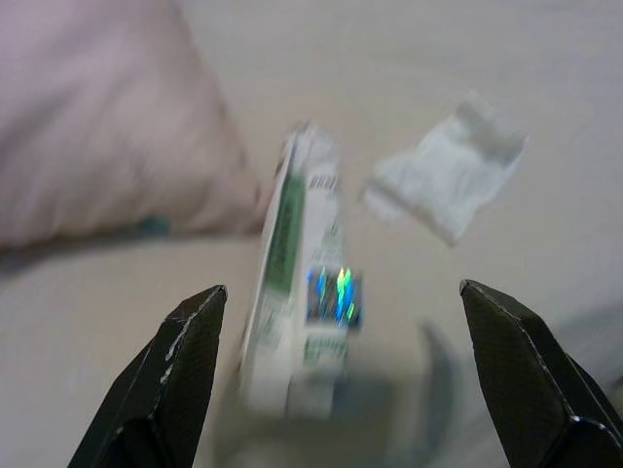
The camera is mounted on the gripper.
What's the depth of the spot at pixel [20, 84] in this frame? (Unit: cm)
Approximately 14.5 centimeters.

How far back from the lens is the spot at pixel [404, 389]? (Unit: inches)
I'd estimate 6.1 inches.

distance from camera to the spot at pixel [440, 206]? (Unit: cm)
Roughly 19.8 centimeters.

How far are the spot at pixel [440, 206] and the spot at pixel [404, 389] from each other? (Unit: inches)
Estimated: 3.6 inches.

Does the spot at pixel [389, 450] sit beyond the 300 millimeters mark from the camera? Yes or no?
no

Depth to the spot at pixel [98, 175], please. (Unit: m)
0.166 meters from the camera.

